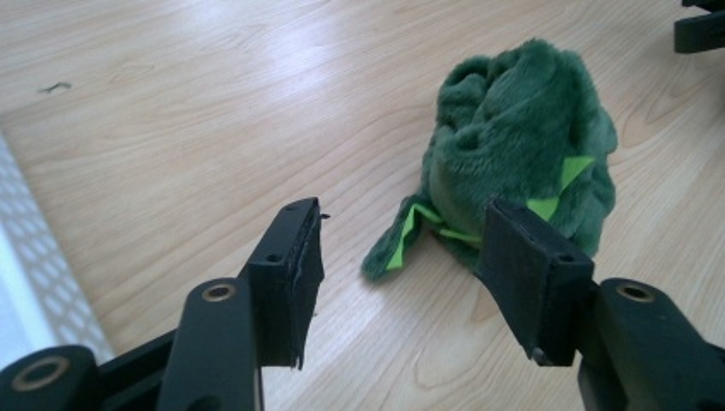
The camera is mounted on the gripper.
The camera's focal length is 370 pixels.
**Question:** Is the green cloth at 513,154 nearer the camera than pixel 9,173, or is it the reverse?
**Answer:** The closer one is the green cloth at 513,154.

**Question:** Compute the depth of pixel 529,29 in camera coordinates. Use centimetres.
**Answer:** It's roughly 34.1 cm from the lens.

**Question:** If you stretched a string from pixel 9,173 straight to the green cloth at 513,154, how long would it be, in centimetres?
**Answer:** Somewhere around 24.3 cm.

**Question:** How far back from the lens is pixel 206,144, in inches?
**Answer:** 9.4 in from the camera.

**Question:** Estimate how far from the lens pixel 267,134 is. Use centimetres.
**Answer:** Pixel 267,134 sits about 24.6 cm away.

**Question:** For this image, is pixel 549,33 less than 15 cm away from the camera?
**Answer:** no

